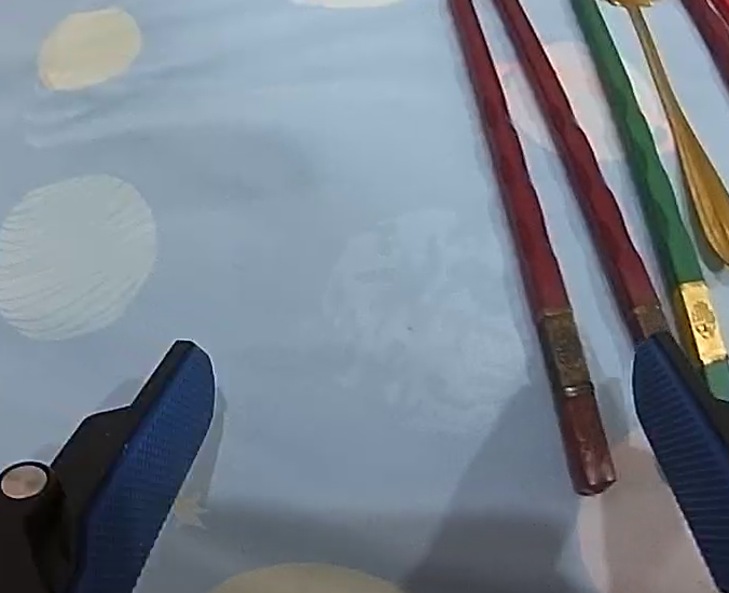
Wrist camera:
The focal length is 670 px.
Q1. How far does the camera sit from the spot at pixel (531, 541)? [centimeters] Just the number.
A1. 12

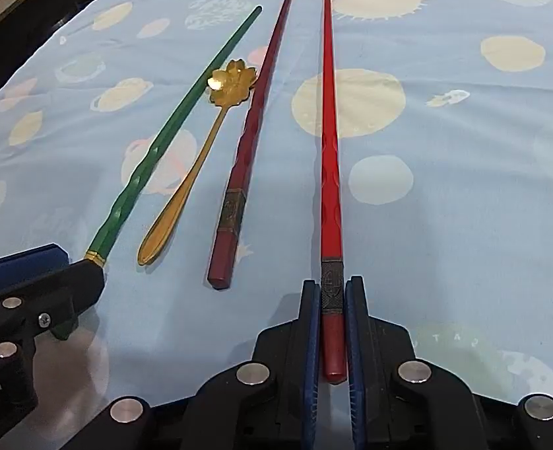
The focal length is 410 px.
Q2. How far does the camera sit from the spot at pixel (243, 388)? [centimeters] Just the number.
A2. 7

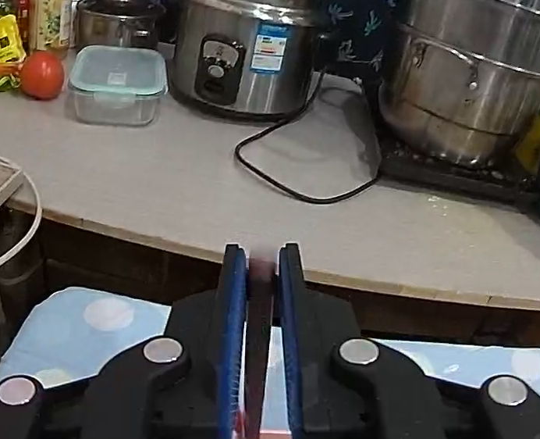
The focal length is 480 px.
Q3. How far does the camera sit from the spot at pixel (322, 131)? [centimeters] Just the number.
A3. 81

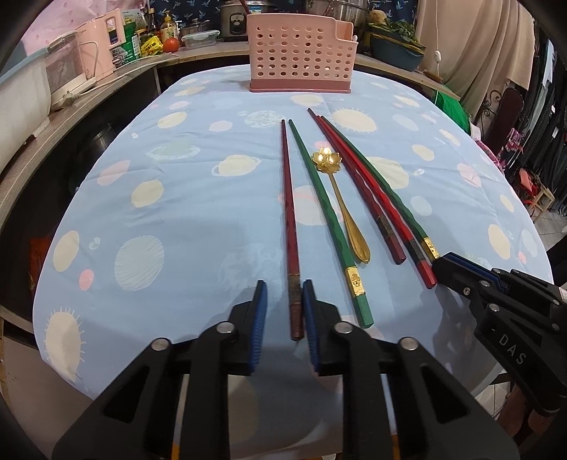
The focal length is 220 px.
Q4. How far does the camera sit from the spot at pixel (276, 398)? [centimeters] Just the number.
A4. 9

